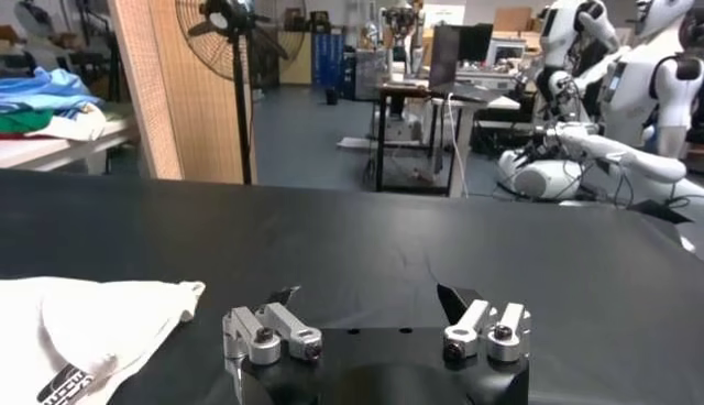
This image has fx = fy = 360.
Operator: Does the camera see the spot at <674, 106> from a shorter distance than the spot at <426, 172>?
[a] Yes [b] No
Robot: [a] Yes
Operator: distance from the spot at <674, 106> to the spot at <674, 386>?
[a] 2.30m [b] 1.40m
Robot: [b] 1.40m
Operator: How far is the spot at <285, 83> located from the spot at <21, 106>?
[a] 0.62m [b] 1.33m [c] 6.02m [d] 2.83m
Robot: [c] 6.02m
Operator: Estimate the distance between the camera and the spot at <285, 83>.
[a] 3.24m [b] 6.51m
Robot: [b] 6.51m
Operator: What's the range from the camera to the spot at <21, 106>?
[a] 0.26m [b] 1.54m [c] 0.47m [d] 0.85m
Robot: [d] 0.85m
